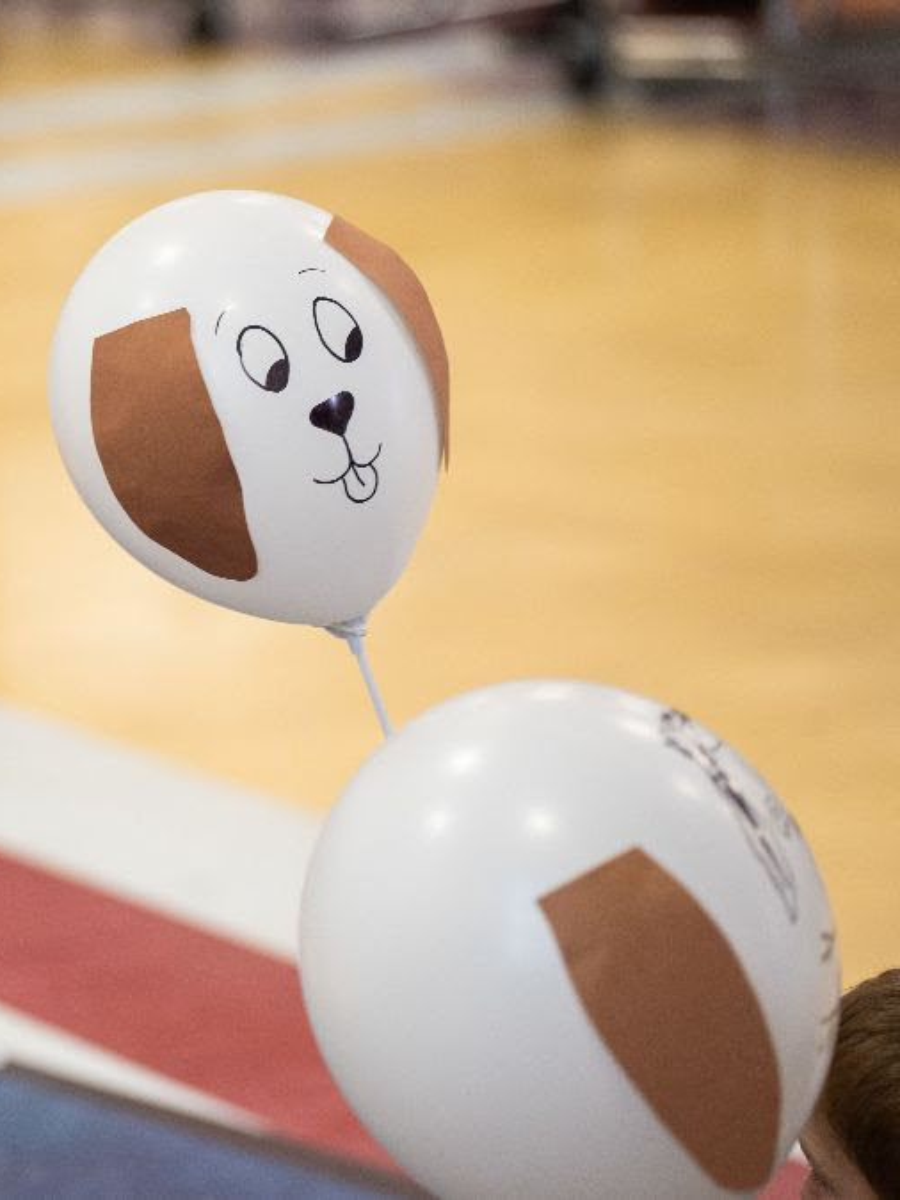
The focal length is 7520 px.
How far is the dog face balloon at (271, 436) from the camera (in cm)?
403.6
